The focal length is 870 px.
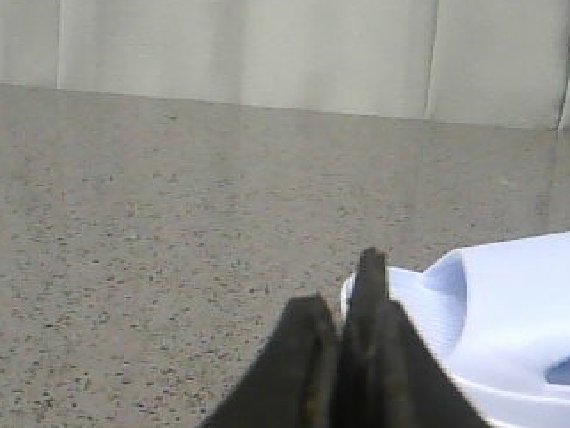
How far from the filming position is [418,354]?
10.5 centimetres

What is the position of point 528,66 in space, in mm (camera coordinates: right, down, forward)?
(205, -124, 718)

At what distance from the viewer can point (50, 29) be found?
737 mm

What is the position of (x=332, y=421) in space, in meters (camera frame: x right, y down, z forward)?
(0.006, 0.024, 0.102)

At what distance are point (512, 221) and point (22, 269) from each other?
279 millimetres

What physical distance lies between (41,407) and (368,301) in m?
0.22

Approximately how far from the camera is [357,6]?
0.71m

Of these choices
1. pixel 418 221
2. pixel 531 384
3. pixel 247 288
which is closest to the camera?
pixel 531 384

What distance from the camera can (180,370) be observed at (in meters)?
0.34

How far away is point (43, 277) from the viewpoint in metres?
0.41

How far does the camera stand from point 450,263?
36.5 cm

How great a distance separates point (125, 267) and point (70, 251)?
33mm

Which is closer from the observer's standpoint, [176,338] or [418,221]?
[176,338]

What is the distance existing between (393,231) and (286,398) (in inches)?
15.81

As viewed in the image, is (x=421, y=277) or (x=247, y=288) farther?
(x=247, y=288)

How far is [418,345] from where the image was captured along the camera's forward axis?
10.7cm

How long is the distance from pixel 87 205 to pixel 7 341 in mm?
159

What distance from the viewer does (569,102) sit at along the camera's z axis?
724mm

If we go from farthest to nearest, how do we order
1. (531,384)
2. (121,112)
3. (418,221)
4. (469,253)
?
(121,112), (418,221), (469,253), (531,384)

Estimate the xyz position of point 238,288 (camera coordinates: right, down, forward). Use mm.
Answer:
(-21, 34, 408)

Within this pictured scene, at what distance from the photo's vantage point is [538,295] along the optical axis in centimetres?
31.4

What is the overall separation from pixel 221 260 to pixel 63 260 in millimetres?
74

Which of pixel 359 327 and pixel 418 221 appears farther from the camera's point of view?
pixel 418 221
